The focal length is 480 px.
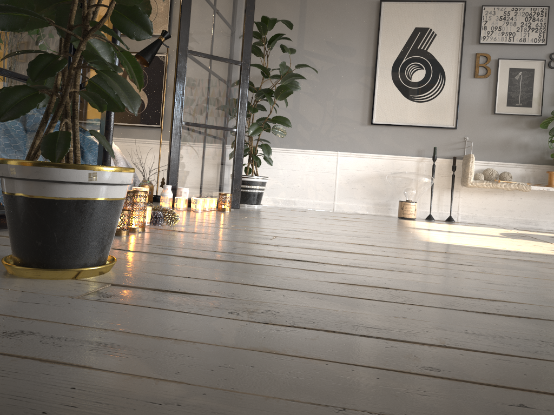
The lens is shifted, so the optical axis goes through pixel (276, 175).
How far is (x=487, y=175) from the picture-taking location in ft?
14.5

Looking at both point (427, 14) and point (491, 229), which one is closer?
point (491, 229)

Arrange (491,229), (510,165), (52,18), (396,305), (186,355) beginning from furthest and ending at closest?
1. (510,165)
2. (491,229)
3. (52,18)
4. (396,305)
5. (186,355)

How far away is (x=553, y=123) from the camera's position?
4.45 metres

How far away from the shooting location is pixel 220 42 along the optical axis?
3849 mm

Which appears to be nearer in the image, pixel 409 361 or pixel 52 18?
pixel 409 361

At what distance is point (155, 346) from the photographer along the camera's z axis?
0.81 metres

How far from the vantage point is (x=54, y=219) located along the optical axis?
119 cm

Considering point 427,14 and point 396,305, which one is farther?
point 427,14

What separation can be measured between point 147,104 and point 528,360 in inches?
189

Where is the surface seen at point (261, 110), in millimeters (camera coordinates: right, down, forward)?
(-152, -636, 4728)

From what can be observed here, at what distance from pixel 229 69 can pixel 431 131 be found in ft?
6.81

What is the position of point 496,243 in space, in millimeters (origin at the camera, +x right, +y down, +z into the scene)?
(1318, 413, 2876)

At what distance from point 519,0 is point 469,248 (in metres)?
3.12

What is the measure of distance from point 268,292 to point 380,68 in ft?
12.7

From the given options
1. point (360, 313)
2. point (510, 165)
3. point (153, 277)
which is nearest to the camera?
point (360, 313)

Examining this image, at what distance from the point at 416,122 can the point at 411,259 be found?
2920mm

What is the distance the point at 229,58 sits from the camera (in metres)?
3.90

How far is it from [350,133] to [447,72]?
1.09m

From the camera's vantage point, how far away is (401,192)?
434cm

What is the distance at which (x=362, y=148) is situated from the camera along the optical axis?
187 inches

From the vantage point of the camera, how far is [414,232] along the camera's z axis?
10.5 feet

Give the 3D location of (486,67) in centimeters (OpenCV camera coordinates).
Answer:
(200, -102, 456)
